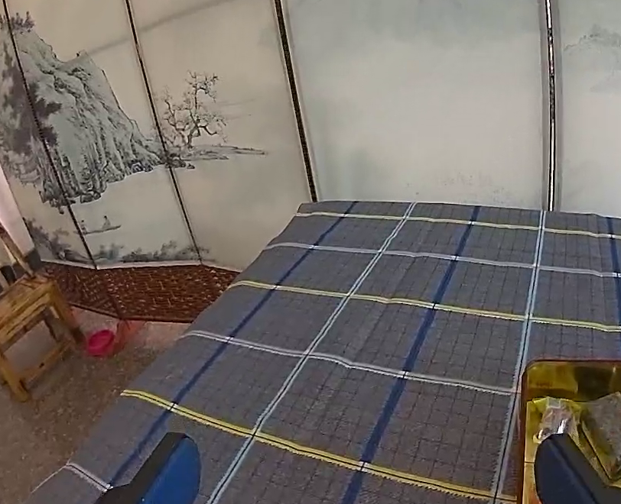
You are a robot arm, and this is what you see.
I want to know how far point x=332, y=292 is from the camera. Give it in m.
0.549
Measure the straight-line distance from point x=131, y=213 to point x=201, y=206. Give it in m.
0.293
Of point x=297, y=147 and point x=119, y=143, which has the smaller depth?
point x=297, y=147
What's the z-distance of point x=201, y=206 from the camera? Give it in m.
1.247
